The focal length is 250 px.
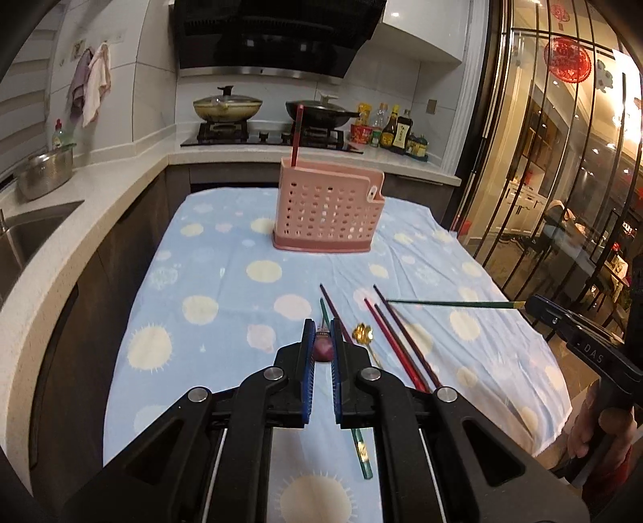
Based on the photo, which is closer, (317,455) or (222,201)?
(317,455)

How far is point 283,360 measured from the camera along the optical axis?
0.091m

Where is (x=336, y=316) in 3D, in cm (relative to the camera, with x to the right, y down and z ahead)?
(1.9, 7.2, 31.8)

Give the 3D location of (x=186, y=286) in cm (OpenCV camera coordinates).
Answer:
(-18.9, 3.5, 30.8)

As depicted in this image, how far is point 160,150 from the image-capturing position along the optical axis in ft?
2.312

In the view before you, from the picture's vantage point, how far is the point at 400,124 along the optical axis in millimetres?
1145

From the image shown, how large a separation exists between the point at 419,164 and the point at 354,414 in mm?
1266

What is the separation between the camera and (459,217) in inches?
45.96

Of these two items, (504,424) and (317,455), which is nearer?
(317,455)

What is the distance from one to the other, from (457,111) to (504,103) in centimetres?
28.6

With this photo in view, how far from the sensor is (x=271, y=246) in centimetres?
42.5

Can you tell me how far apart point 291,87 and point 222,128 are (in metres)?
0.500

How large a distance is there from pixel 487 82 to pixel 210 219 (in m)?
1.387

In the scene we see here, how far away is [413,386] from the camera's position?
9.79 inches

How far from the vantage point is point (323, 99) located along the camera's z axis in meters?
0.952

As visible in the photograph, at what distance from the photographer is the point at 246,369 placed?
23.6 centimetres

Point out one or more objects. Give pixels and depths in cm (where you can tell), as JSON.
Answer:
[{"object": "dark red chopstick", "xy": [324, 351]}, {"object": "steel pot", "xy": [44, 175]}, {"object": "blue spotted cloth", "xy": [225, 290], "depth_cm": 32.0}, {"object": "pink perforated holder", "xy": [328, 209], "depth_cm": 39.2}, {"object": "green chopstick", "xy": [450, 303]}, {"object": "gold spoon", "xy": [362, 333], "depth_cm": 29.5}]
